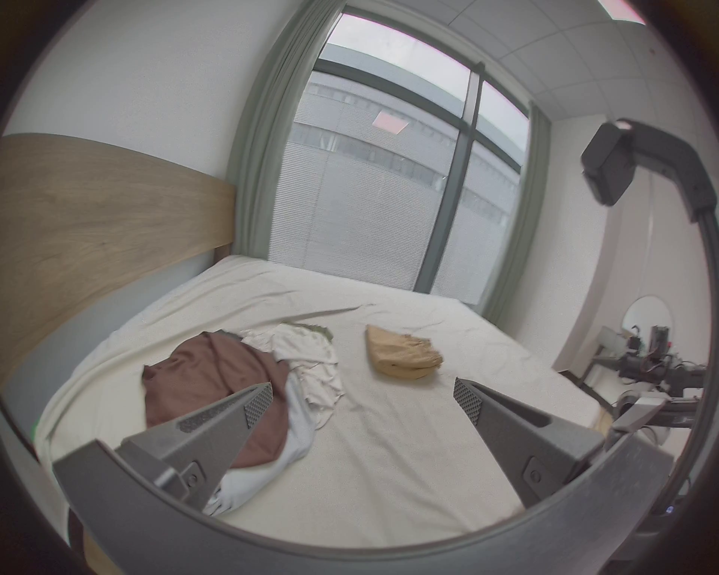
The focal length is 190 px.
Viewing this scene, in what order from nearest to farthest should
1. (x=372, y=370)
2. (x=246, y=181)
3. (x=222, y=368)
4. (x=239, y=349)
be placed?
(x=222, y=368) → (x=239, y=349) → (x=372, y=370) → (x=246, y=181)

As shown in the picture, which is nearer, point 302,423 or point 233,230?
point 302,423

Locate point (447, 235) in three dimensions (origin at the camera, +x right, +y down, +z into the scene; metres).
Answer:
(0.760, -0.452, 1.541)

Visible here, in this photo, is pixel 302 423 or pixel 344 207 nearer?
pixel 302 423

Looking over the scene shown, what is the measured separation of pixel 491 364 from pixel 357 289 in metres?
0.857

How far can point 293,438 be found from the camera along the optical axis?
0.913ft

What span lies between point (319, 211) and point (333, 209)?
0.102 metres

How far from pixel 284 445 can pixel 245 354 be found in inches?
8.83

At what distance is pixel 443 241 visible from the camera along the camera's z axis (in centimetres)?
155.5

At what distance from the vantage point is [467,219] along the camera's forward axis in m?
1.603

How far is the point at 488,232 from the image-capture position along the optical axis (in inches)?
66.94

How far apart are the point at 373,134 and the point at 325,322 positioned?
1436mm

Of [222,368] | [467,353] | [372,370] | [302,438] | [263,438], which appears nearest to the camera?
[263,438]

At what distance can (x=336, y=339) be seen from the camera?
0.661 meters

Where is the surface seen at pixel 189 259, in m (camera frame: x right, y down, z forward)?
(-0.832, -0.142, 0.762)

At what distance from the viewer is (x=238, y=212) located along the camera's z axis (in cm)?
111.2

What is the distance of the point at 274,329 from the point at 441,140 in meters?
1.921

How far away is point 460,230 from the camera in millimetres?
1620

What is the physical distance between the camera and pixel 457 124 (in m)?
1.306

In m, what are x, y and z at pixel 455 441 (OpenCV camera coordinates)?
(0.231, 0.364, 0.358)

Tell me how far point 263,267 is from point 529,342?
2.480 meters

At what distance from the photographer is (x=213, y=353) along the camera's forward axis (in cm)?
35.2

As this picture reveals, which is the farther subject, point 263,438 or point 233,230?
point 233,230
